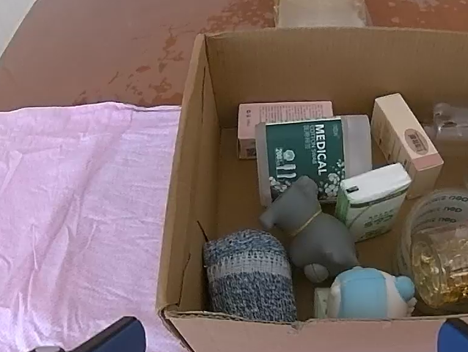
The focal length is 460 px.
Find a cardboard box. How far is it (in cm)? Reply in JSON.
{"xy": [346, 66], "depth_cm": 33.9}
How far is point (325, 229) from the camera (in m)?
0.284
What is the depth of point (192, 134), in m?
0.277
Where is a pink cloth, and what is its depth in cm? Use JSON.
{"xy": [40, 242], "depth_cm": 33.2}
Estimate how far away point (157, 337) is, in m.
0.296
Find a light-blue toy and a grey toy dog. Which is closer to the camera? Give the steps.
Light-blue toy: at (363, 292), depth ≈ 24.6 cm
Grey toy dog: at (322, 245), depth ≈ 27.9 cm
Compare the depths: 24.6 < 27.9
Closer: light-blue toy
